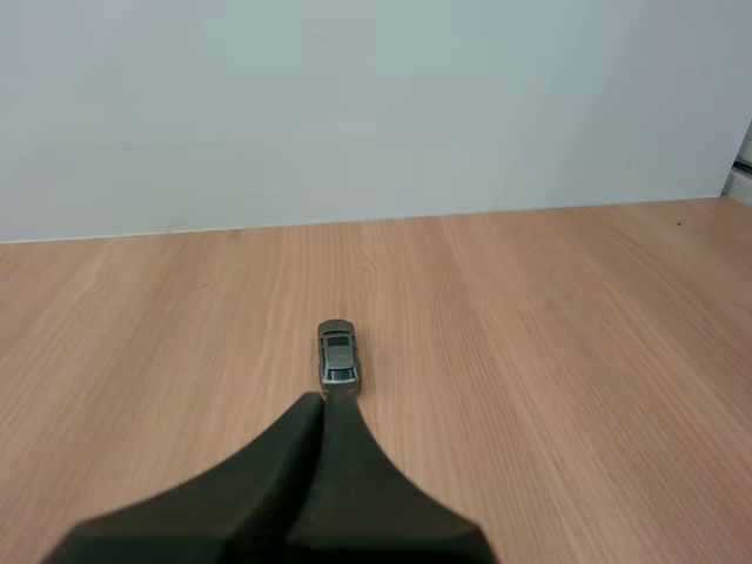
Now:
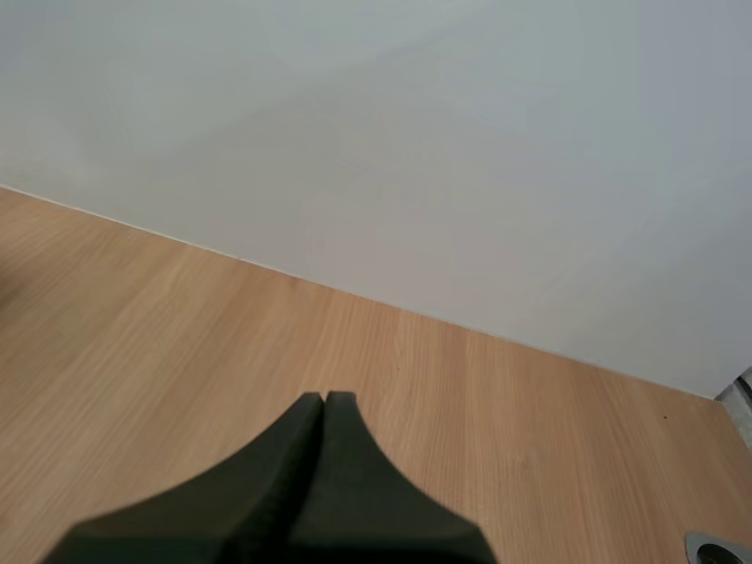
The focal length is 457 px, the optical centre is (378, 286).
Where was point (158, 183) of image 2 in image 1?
[47, 178]
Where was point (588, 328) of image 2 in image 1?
[561, 164]
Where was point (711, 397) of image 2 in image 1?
[716, 195]
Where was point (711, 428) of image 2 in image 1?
[729, 218]
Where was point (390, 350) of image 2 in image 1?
[361, 256]
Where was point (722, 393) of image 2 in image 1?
[725, 186]
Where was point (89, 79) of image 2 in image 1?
out of view
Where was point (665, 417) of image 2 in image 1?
[678, 224]
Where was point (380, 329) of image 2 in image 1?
[343, 243]
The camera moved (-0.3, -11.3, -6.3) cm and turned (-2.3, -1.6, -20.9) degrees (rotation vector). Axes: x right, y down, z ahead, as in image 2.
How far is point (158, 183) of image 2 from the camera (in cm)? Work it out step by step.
Same point in image 1: (47, 178)
Lens distortion: small
Corrected for the turn = (47, 178) rotated by (2.3, 1.6, 20.9) degrees = (124, 52)
Disparity in y = 52 - 183 = -131 px
Pixels from centre = 52 - 286 = -234 px
Depth = (focal length * move down - pixels from centre * move ahead) / disparity = (457 * (-11.3) - (-234) * (-6.3)) / (-131) = (-5164.1 - 1474.2) / (-131) = -6638.3 / (-131) = 50.7 cm
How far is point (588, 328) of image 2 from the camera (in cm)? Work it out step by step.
Same point in image 1: (561, 164)
Lens distortion: small
Corrected for the turn = (561, 164) rotated by (2.3, 1.6, 20.9) degrees = (613, 220)
Disparity in y = 220 - 328 = -108 px
Pixels from centre = 220 - 286 = -66 px
Depth = (focal length * move down - pixels from centre * move ahead) / disparity = (457 * (-11.3) - (-66) * (-6.3)) / (-108) = (-5164.1 - 415.8) / (-108) = -5579.9 / (-108) = 51.7 cm
